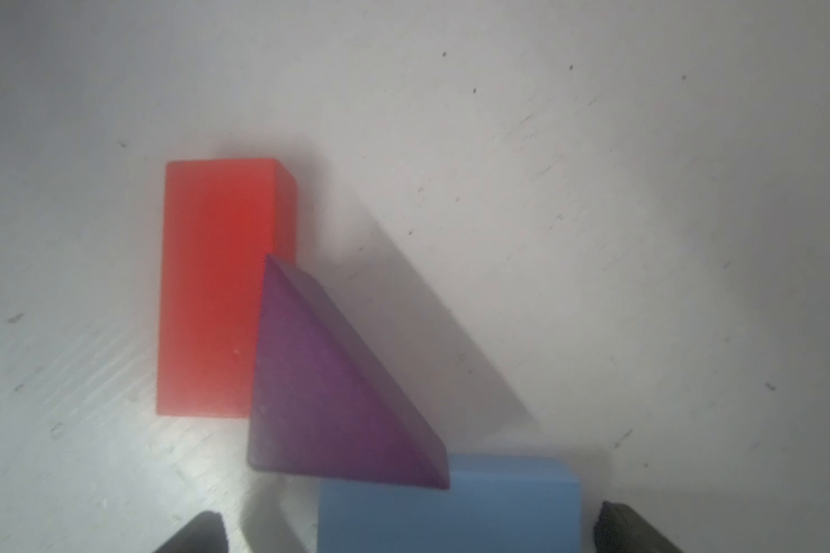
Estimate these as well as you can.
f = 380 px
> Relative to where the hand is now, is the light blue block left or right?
Right
